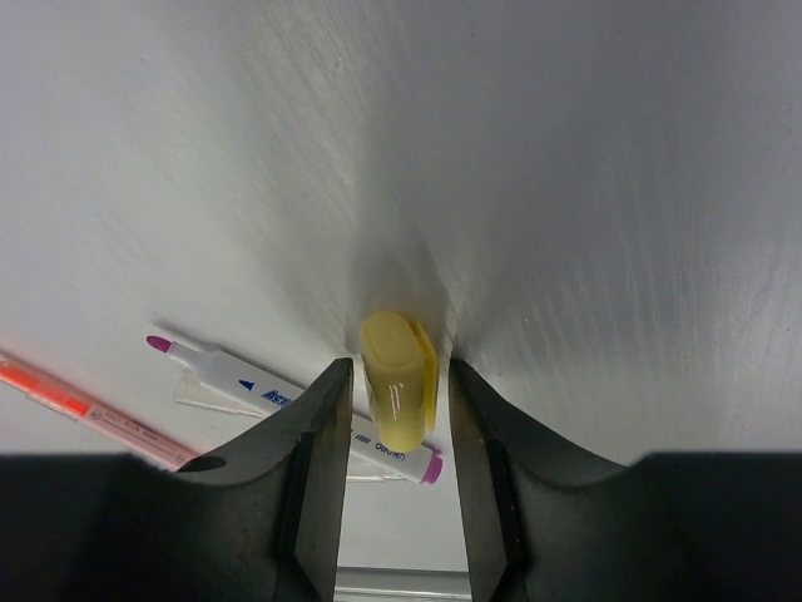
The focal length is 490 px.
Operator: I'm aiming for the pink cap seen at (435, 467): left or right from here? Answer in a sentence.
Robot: I'd say right.
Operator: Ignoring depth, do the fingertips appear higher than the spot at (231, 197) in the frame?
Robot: No.
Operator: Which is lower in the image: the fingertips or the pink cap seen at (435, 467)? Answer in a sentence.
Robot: The pink cap seen at (435, 467) is lower in the image.
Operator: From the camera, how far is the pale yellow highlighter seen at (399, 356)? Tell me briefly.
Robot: Estimated at 12.5 centimeters.
